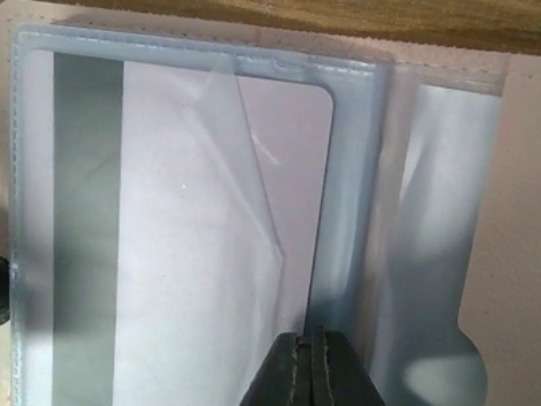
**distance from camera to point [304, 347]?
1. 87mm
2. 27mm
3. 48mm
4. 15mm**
1

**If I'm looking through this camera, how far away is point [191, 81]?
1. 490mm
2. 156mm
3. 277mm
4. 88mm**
4

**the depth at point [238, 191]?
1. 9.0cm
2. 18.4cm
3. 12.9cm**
1

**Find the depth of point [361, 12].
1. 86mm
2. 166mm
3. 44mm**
1

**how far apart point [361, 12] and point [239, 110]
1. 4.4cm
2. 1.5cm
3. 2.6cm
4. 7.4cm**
3

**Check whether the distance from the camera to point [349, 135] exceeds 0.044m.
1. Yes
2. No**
1

